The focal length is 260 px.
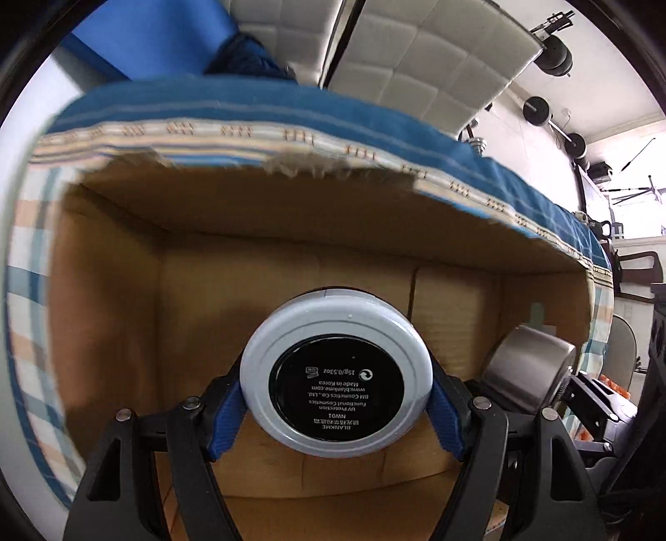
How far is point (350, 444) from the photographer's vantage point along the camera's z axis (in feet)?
0.29

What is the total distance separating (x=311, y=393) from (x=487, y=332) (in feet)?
0.73

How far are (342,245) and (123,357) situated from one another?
16.6cm

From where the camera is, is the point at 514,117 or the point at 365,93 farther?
the point at 514,117

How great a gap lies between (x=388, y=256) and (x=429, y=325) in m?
0.07

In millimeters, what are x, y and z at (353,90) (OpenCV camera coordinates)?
(47, -467, 485)

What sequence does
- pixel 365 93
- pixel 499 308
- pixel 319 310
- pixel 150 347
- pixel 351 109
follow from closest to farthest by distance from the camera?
pixel 319 310, pixel 150 347, pixel 351 109, pixel 499 308, pixel 365 93

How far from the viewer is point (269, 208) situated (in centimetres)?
12.1

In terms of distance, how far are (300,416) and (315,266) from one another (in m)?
0.12

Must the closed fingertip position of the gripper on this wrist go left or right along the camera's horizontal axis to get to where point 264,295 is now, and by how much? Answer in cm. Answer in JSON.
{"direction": "left", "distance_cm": 4.9}

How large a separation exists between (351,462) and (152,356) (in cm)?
19.2

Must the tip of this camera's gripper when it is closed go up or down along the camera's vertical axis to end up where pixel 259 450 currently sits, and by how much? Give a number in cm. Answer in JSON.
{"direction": "down", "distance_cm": 10.5}

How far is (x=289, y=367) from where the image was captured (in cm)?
8.6

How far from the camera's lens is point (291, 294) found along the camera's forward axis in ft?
0.59

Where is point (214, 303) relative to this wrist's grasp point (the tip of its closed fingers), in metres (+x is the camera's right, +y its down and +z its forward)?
(-0.084, -0.021, 0.036)

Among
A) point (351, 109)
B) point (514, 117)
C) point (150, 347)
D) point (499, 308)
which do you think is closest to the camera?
point (150, 347)

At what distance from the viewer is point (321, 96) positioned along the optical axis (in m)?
0.19

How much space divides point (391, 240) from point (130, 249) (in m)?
0.16

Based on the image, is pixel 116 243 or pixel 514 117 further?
pixel 514 117

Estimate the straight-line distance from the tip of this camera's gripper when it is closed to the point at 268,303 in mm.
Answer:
69

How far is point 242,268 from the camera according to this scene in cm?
17.1

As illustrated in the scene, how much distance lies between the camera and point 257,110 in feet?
0.57

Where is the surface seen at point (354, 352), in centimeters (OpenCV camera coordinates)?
(0.7, 2.4, 8.5)

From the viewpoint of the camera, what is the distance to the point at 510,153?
1.22 metres

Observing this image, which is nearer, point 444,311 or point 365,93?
point 444,311

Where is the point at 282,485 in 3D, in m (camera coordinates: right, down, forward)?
(-0.047, 0.185, 0.178)

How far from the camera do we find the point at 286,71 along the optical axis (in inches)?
18.52
